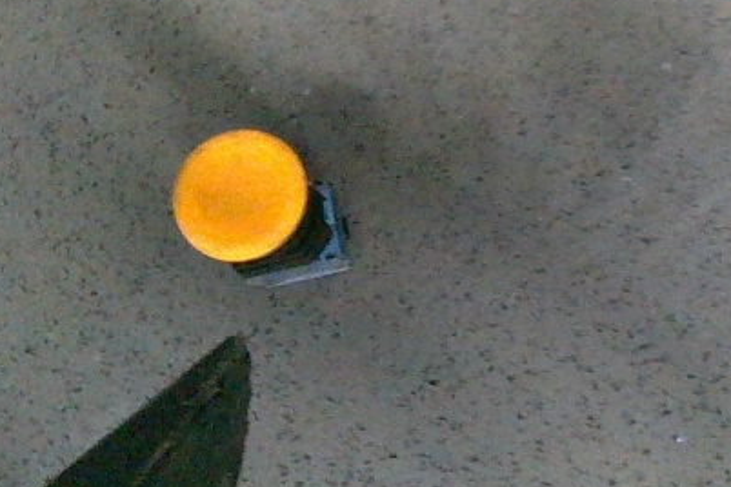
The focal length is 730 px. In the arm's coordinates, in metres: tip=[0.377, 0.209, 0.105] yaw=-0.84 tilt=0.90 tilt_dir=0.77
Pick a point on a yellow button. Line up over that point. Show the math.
Yellow button: pixel (242, 186)
Where the gripper would land: (493, 435)
Offset right in the image ≈ -0.068 m
Offset up in the image ≈ 0.058 m
Image right, in the arm's axes = (cos(yaw), sin(yaw)) = (cos(-0.84), sin(-0.84)) = (0.667, -0.745)
Image up, in the arm's axes = (-sin(yaw), cos(yaw)) = (0.745, 0.667)
Move = offset right × image right + offset up × image up = -0.068 × (0.667, -0.745) + 0.058 × (0.745, 0.667) = (-0.002, 0.089) m
Target = tip + move = (0.377, 0.209) + (-0.002, 0.089) = (0.375, 0.298) m
Length of the move = √((-0.002)² + 0.089²) = 0.089 m
Lined up to begin with (within 0.02 m)? 0.089 ≥ 0.02, so no
